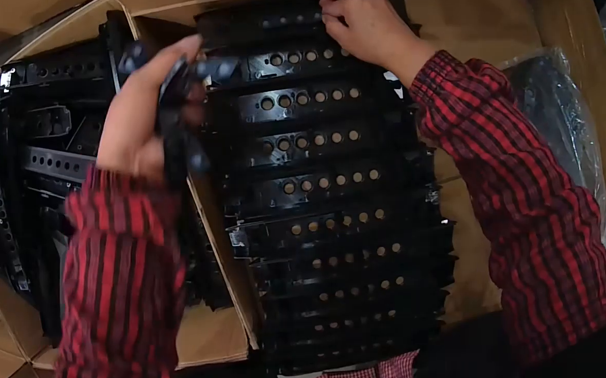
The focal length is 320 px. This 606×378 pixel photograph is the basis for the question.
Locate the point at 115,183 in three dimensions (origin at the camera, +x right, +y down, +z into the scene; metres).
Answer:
(-0.130, -0.002, 0.194)

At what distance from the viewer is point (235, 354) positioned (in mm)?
427

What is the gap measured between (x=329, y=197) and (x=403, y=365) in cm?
29.8

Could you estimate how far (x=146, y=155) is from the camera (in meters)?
0.217

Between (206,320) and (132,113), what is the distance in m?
0.474

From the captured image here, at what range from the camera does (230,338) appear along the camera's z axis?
477 mm

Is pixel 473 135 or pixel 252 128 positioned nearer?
pixel 473 135

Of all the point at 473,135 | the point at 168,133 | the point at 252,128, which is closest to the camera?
the point at 168,133

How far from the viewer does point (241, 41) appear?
14.25 inches

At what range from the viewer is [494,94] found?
239 mm

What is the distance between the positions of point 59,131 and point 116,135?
328mm

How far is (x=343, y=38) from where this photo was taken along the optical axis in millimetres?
309

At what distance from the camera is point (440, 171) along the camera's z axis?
404 millimetres

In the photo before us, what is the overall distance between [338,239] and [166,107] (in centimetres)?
27.6

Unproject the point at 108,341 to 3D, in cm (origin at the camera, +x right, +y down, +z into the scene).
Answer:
(-13.9, 12.1, 18.7)

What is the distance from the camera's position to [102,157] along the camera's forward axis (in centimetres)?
20.4

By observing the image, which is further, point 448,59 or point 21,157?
point 21,157

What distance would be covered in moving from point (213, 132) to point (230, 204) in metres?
0.093

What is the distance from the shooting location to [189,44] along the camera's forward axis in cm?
22.7

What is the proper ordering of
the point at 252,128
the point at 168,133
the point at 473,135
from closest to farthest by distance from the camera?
1. the point at 168,133
2. the point at 473,135
3. the point at 252,128

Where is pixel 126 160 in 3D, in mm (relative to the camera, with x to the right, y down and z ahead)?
(-129, -20, 207)

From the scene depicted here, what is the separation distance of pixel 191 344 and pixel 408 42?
51.9cm
